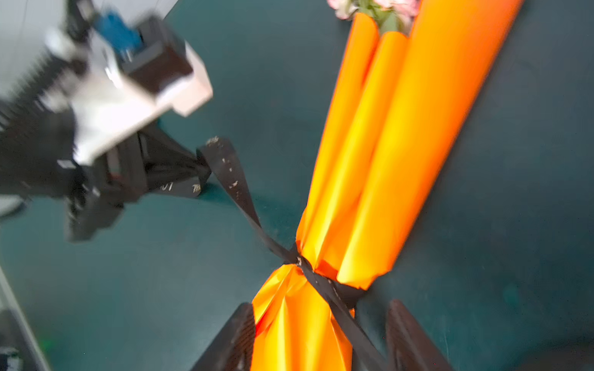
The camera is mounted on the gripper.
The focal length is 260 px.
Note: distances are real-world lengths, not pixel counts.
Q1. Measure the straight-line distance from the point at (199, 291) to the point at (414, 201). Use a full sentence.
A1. The point at (414, 201) lies at a distance from the point at (199, 291) of about 26.4 cm.

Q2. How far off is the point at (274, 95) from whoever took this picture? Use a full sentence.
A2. Looking through the camera, the point at (274, 95) is about 39.4 cm away.

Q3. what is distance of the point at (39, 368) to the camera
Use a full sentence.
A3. The point at (39, 368) has a depth from the camera of 37.1 cm.

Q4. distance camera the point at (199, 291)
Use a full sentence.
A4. Seen from the camera, the point at (199, 291) lies at a depth of 32.3 cm.

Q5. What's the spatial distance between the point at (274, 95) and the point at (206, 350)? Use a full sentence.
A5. The distance from the point at (274, 95) to the point at (206, 350) is 36.5 cm.

